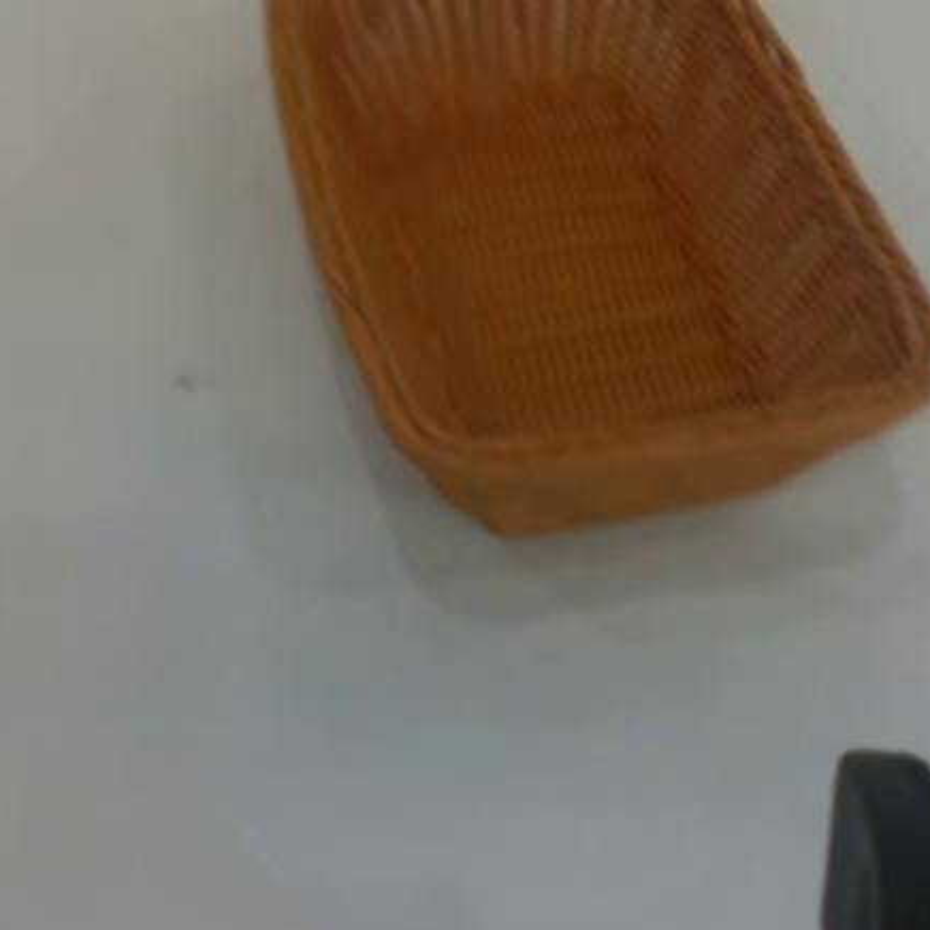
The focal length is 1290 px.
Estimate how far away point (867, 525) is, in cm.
51.5
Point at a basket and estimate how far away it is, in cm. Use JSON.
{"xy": [626, 289], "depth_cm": 56.7}
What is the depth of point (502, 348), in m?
0.547
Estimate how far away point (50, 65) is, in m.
0.646
